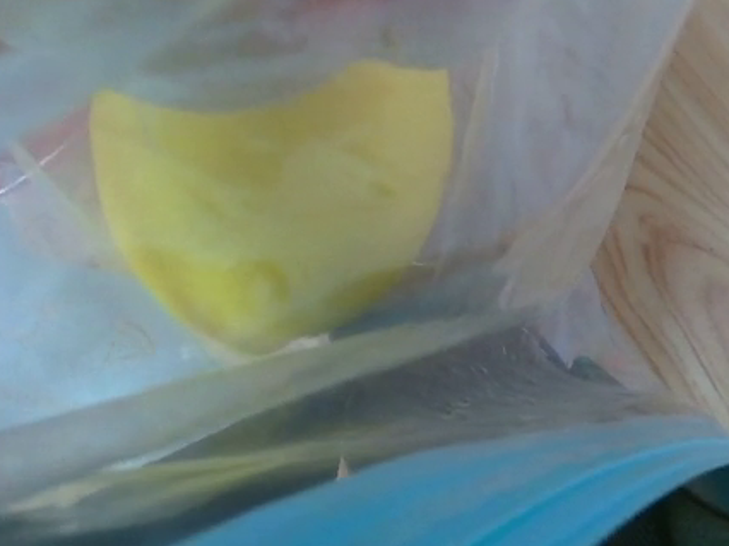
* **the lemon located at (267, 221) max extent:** 78 mm
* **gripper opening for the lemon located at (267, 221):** 53 mm
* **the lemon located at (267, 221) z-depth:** 146 mm
